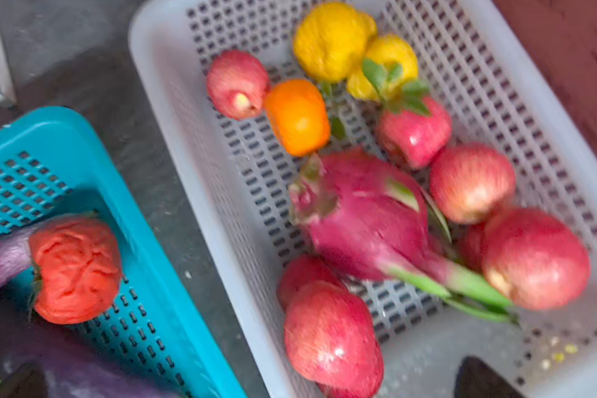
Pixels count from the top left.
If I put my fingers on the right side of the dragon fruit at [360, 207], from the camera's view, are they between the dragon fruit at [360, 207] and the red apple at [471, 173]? yes
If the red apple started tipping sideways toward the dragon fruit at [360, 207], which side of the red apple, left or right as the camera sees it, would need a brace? left
